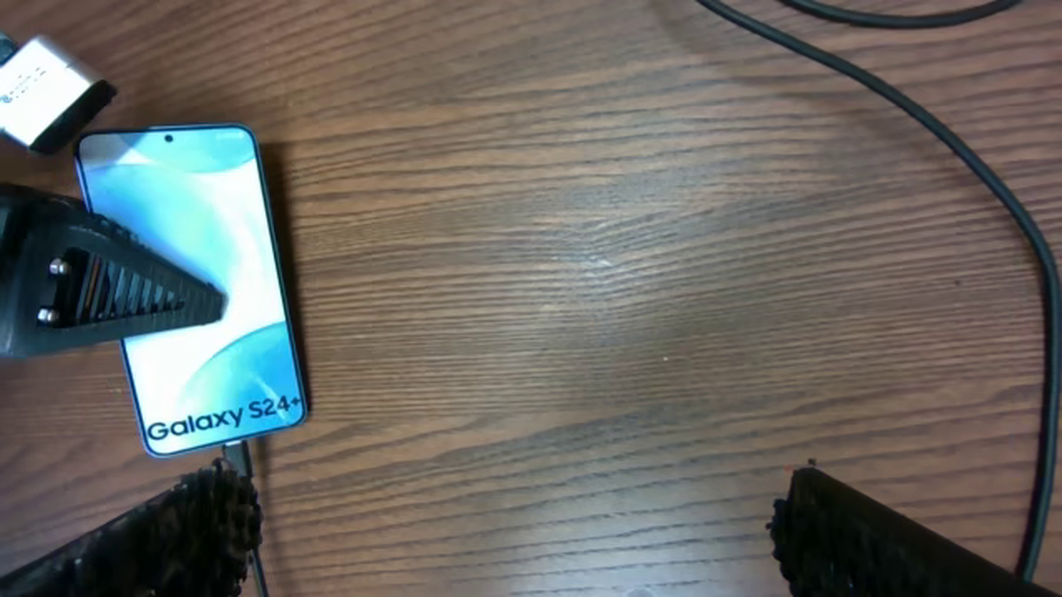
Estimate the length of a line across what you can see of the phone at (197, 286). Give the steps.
Real span ≈ 16.2 cm
Edge pixels: (160, 128), (233, 440)
Span in pixels = √((233 - 160)² + (440 - 128)²) = 320 px
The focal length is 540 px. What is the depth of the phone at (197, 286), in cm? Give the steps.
Depth = focal length × real span / span in pixels = 540 × 16.2 / 320 = 27.3 cm
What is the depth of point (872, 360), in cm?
23.8
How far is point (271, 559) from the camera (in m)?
0.30
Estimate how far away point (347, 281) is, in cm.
28.7
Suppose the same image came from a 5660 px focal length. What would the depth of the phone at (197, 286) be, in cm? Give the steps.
Depth = focal length × real span / span in pixels = 5660 × 16.2 / 320 = 286.5 cm
